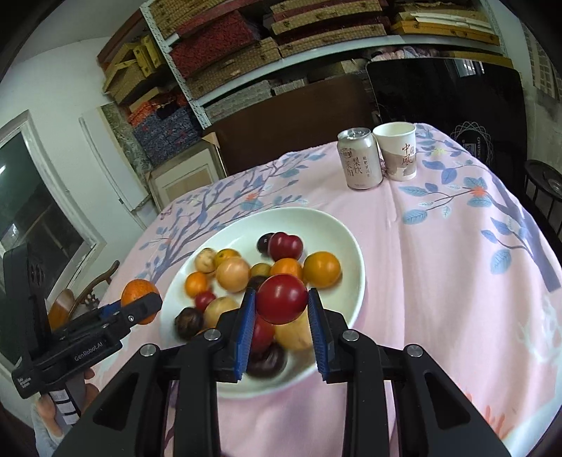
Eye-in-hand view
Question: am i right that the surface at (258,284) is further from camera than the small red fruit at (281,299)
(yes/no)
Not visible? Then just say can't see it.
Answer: yes

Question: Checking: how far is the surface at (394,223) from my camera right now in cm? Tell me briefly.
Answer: About 25.2 cm from the camera.

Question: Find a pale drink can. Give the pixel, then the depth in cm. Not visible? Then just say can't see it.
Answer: (359,158), 29.3 cm

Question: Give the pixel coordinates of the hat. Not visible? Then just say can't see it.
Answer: can't see it

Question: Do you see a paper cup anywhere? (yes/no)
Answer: yes

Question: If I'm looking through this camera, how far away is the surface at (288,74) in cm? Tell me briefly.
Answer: Approximately 91.9 cm.

